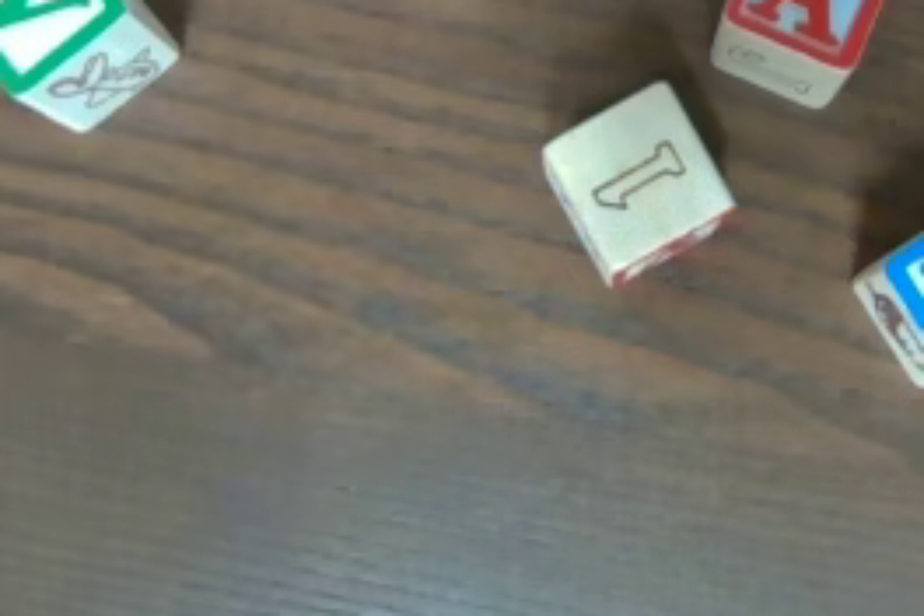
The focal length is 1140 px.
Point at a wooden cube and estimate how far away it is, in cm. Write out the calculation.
Position in the image: (635, 180)
Endpoints: (570, 222), (706, 148)
Size in the image = sqrt((706 - 570)^2 + (222 - 148)^2) = 155 px
Real size ≈ 3.1 cm
Depth = focal length * real size / size in the image = 1140 * 3.1 / 155 = 22.8 cm
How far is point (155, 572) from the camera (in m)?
0.256
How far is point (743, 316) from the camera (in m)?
0.261
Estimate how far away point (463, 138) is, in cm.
26.1
